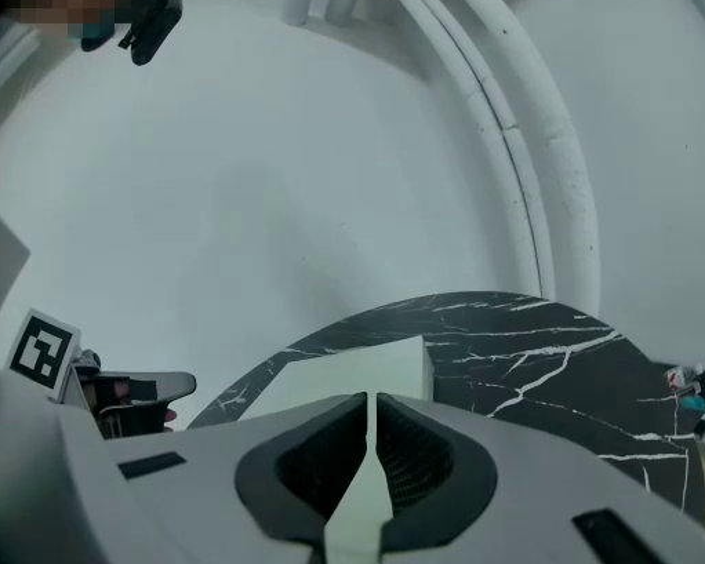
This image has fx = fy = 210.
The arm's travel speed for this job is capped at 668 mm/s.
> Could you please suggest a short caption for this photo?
Wrist view over a dark veined tabletop
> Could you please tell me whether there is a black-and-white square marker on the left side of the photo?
Yes, there is a black-and-white square marker on the left.
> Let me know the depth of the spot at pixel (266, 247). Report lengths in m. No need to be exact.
around 0.61 m
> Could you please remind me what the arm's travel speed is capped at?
The arm's travel speed is capped at 668 mm/s.
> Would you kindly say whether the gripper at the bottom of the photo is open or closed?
Nearly closed, with a narrow gap.
